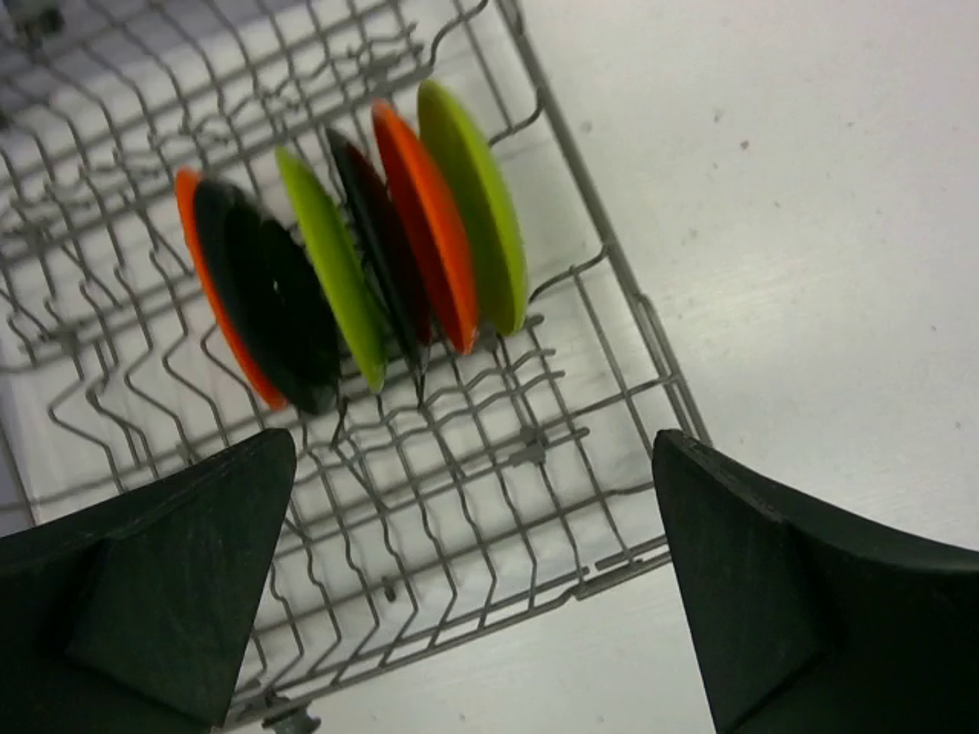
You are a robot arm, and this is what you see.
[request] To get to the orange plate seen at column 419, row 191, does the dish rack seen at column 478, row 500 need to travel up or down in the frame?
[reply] up
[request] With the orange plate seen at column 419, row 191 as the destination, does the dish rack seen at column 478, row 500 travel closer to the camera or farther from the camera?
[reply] closer
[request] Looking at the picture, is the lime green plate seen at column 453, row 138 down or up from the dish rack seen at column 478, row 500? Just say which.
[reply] up
